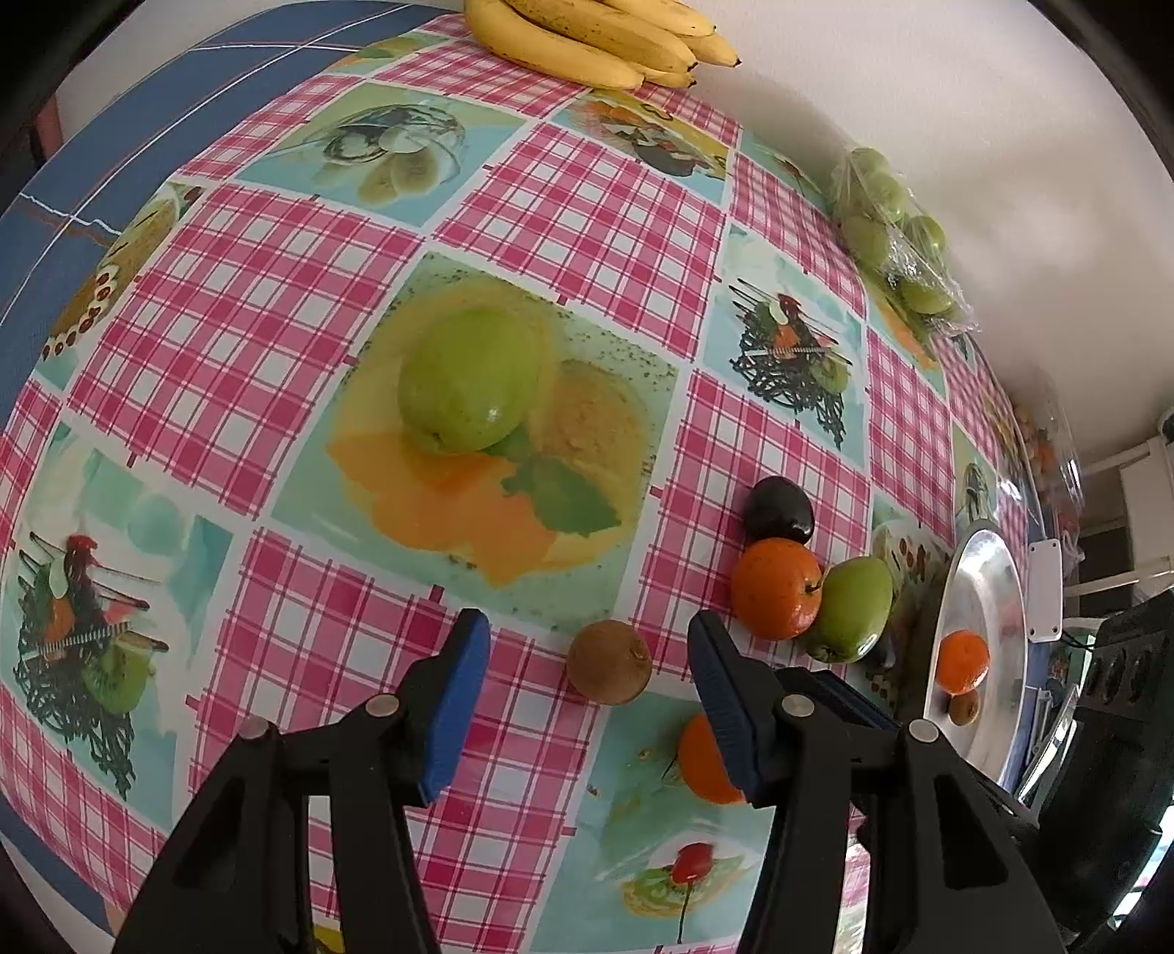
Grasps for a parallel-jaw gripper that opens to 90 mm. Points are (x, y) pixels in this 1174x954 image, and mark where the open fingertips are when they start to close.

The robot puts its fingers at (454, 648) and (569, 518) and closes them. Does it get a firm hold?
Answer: No

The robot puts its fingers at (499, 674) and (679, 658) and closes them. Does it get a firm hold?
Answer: Yes

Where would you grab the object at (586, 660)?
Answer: [[572, 730], [616, 586]]

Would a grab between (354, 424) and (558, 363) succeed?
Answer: Yes

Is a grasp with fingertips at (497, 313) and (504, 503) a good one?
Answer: Yes

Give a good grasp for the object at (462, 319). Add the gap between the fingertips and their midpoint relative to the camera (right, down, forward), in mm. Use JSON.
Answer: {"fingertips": [[404, 343], [539, 458]], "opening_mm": 58, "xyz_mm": [-36, -33, 133]}

